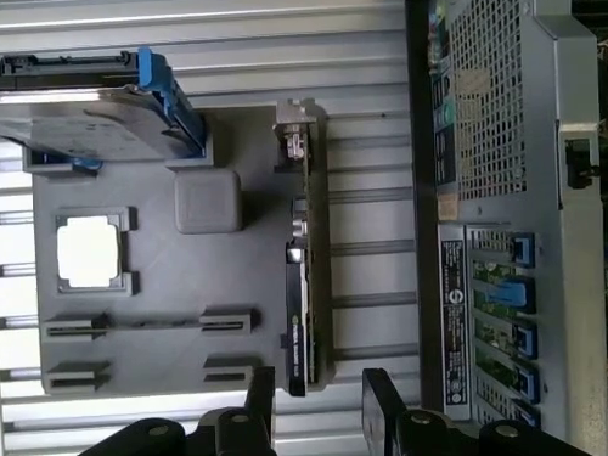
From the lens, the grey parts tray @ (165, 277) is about 35 cm away.
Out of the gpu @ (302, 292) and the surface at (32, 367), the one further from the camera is the surface at (32, 367).
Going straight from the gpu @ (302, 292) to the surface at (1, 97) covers 18 cm.
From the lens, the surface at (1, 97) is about 20 cm away.
